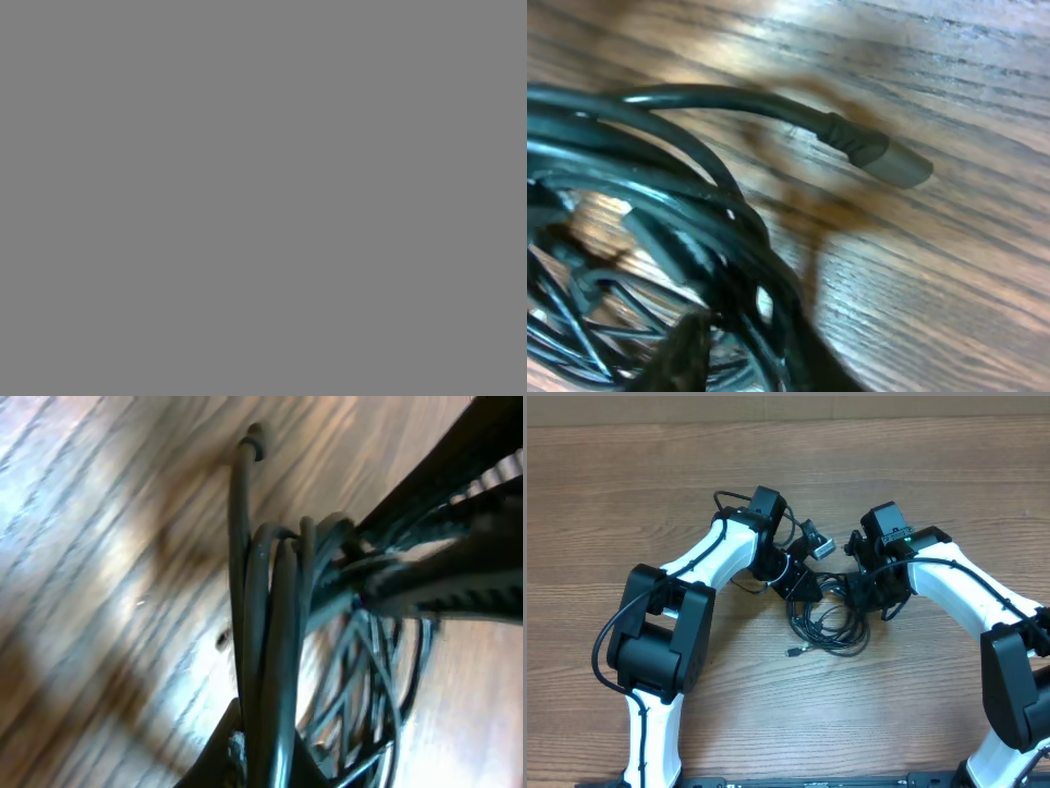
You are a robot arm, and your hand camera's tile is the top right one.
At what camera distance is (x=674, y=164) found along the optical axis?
7.7 centimetres

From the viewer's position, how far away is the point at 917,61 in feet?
0.329

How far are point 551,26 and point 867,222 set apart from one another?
128 millimetres

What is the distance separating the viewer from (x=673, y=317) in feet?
0.471

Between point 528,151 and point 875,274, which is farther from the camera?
point 875,274

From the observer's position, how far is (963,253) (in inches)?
4.48

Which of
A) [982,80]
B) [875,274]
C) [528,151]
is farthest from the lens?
[875,274]

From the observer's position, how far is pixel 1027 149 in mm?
102

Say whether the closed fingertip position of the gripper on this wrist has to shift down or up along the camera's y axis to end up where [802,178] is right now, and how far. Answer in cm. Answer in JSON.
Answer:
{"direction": "up", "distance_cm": 4.0}

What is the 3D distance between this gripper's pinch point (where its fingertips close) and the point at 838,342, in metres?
0.051

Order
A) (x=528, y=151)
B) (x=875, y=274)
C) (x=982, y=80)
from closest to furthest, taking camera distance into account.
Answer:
(x=528, y=151) < (x=982, y=80) < (x=875, y=274)

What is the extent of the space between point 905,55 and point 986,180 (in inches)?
1.66

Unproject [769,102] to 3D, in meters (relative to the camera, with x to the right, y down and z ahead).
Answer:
(-0.006, -0.027, 0.101)

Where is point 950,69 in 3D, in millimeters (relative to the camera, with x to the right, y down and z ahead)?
(43, -34, 99)

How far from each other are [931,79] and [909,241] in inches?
1.92

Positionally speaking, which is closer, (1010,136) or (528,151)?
(528,151)

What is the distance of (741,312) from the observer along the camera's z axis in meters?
0.096

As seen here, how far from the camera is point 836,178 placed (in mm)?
114

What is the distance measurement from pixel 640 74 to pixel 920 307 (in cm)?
12.2

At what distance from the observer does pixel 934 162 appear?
0.107 metres

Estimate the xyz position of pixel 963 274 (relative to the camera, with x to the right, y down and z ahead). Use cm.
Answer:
(5.4, 2.5, 11.6)

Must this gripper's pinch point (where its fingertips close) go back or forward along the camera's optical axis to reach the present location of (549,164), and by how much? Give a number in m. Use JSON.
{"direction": "back", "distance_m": 0.023}

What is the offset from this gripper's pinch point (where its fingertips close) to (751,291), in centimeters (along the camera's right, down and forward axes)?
(0.0, -0.8, 0.1)

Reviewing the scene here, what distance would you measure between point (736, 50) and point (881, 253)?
79 millimetres

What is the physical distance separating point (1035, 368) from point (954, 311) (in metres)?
0.031

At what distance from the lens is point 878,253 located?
4.68 inches

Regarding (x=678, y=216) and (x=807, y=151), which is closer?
(x=678, y=216)
